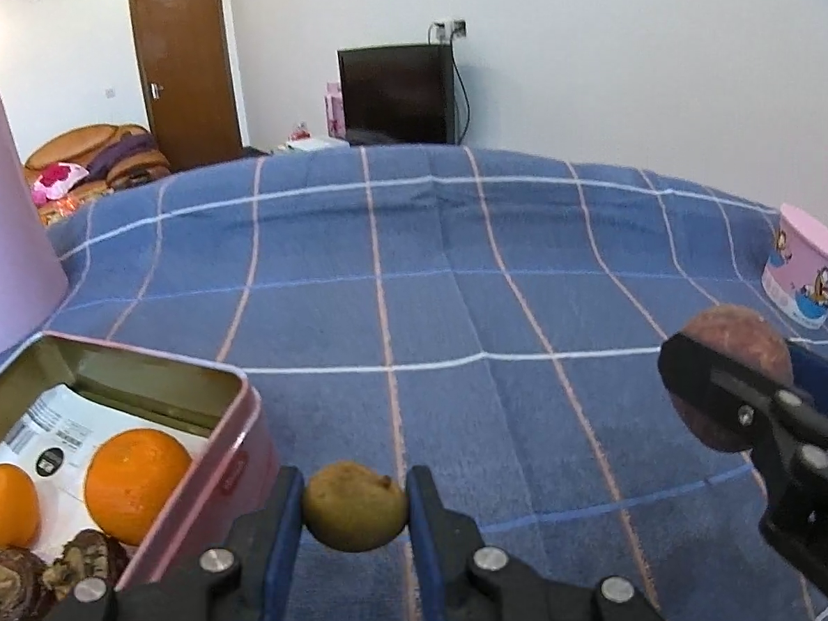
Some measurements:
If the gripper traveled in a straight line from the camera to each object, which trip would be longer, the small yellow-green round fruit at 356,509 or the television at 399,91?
the television

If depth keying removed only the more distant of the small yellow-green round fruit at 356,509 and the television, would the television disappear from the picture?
yes

